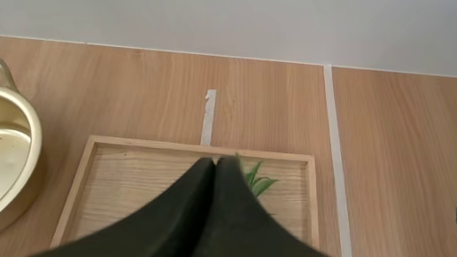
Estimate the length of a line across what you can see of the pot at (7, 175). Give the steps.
Real span ≈ 16.3 cm
Opposite edges: (7, 66), (7, 226)
Span in the image = 226 - 66 = 160 px
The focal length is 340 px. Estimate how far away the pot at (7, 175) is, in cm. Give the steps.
Distance from the camera = focal length × real span / span in the image = 340 × 16.3 / 160 = 34.6 cm
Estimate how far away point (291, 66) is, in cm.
50.2
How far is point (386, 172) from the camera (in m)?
0.422
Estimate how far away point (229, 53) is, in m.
0.497
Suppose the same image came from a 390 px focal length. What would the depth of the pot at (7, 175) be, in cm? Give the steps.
Distance from the camera = focal length × real span / span in the image = 390 × 16.3 / 160 = 39.7 cm
